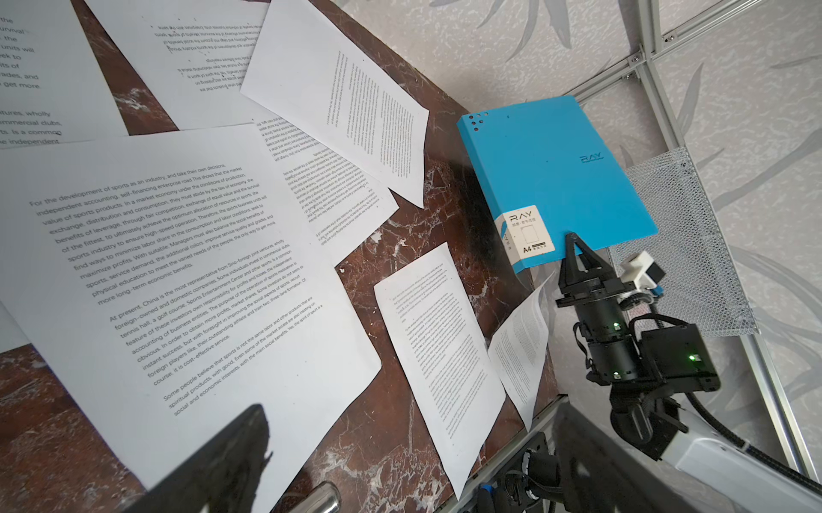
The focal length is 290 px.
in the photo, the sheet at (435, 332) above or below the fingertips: above
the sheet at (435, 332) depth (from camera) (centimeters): 44.4
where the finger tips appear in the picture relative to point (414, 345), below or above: below
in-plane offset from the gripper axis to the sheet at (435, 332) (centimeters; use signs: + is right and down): (4.3, 21.1)
